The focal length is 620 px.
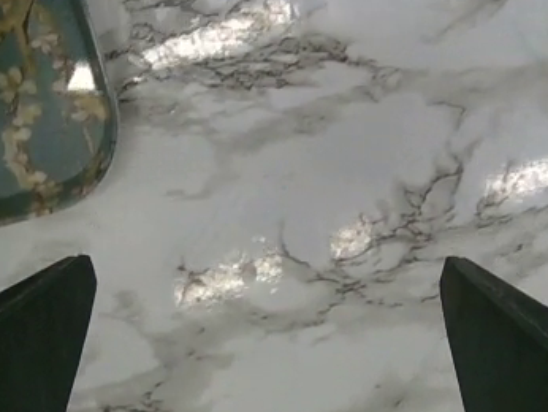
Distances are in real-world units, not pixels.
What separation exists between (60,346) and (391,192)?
203 millimetres

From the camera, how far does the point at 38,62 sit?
0.950 feet

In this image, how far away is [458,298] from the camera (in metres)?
0.136

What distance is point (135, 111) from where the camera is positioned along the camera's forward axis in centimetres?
29.7

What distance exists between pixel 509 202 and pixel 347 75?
101 mm

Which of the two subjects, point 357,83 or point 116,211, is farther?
point 116,211

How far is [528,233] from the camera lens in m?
0.303

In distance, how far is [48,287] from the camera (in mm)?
124

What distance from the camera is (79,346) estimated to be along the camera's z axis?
0.468ft

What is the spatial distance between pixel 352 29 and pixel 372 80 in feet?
0.083

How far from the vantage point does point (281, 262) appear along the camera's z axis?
1.026ft

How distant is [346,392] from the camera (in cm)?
32.9

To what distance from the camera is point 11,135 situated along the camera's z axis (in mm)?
299

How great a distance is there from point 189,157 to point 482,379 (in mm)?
207

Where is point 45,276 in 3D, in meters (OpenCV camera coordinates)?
(-0.047, 0.015, 0.130)

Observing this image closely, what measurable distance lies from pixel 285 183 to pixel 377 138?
0.049m

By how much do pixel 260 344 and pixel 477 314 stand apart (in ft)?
0.701

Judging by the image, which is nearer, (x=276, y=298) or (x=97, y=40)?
(x=97, y=40)

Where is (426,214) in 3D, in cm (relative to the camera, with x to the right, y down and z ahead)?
(7.5, 0.4, 30.3)

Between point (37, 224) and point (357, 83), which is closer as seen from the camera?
point (357, 83)

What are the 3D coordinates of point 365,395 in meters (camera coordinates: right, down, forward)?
(0.048, 0.100, 0.329)
